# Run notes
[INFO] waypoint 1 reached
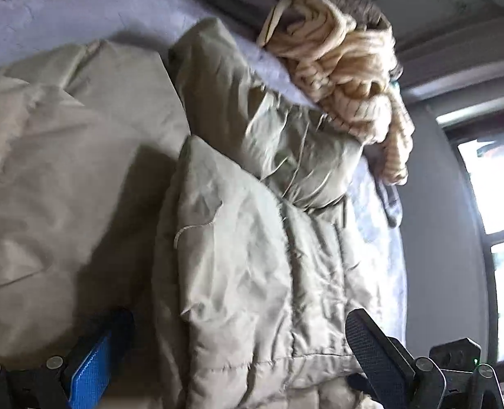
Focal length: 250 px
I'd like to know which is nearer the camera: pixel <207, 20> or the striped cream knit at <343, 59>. Pixel <207, 20>, I think.
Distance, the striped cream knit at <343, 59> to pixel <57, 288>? Estimated: 504 mm.
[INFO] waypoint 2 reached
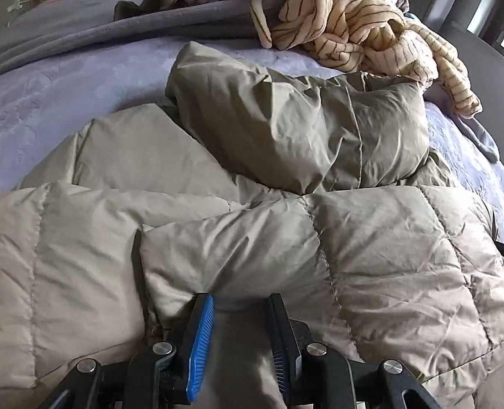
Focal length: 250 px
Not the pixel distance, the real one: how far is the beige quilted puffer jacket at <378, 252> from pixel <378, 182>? About 72 mm apart.
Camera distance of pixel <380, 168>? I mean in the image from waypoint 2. The camera is 169 mm from pixel <380, 168>.
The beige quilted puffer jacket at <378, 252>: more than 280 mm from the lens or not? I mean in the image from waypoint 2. No.
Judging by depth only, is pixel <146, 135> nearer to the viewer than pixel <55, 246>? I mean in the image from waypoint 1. No.
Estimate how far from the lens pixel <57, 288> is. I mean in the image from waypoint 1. Somewhere near 76 mm.
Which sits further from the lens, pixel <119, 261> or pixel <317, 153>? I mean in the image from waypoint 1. Pixel <317, 153>.
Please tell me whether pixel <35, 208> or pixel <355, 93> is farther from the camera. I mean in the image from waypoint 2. Pixel <355, 93> is further.
